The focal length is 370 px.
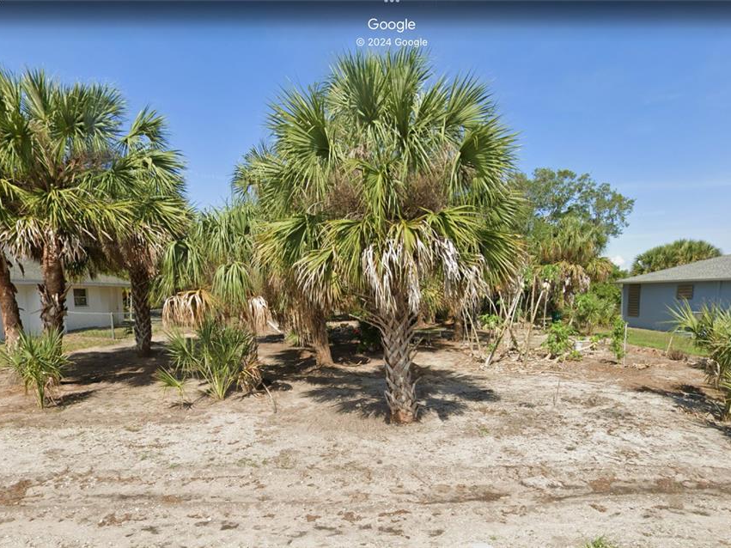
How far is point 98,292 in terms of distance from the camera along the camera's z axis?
68.0ft

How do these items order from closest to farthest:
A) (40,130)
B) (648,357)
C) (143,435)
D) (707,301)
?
1. (143,435)
2. (40,130)
3. (648,357)
4. (707,301)

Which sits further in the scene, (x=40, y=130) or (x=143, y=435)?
(x=40, y=130)

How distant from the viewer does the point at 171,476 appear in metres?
4.53

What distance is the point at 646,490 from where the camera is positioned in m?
4.00

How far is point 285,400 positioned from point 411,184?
499 cm

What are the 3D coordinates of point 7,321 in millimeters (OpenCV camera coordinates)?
(-7938, 1054, 8546)

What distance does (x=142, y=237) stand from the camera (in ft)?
26.2

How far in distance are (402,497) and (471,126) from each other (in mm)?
4892

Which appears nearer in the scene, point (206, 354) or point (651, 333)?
point (206, 354)

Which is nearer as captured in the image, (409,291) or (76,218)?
(409,291)

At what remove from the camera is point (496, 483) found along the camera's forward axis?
4.23m

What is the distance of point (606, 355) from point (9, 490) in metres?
13.9

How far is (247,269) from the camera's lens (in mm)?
7948

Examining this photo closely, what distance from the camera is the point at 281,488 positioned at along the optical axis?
420 centimetres

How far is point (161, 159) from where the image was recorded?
8776mm

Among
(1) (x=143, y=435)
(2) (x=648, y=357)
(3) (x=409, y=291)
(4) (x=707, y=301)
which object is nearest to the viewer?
(3) (x=409, y=291)

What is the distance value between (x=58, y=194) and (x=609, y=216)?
1924 inches

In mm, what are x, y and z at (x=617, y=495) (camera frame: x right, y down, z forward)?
(2693, 2362, 3921)

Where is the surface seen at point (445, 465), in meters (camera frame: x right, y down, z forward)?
(1.00, 2.39, 4.63)

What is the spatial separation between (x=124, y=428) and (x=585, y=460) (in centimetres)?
682

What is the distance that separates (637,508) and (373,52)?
6110 millimetres

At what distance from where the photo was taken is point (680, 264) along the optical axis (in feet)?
86.4
